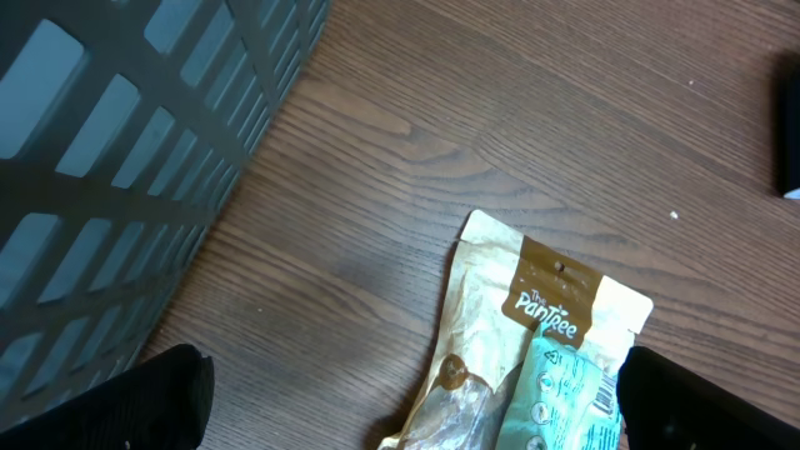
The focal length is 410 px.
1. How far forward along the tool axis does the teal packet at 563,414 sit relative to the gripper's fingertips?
~10.3 cm.
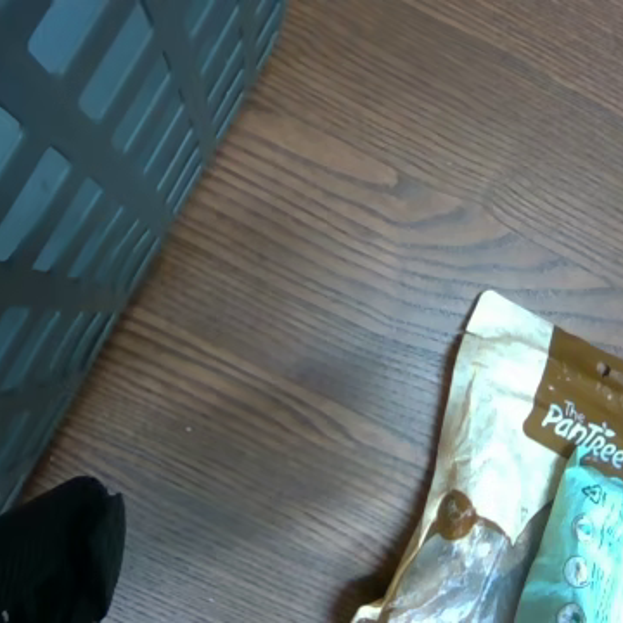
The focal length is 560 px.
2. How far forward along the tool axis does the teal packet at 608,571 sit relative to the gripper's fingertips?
~10.3 cm.
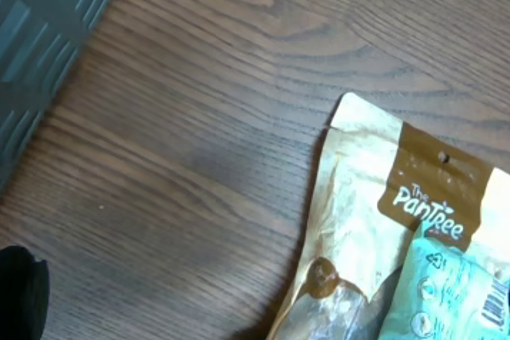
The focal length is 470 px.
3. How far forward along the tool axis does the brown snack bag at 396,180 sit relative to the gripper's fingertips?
~16.3 cm.
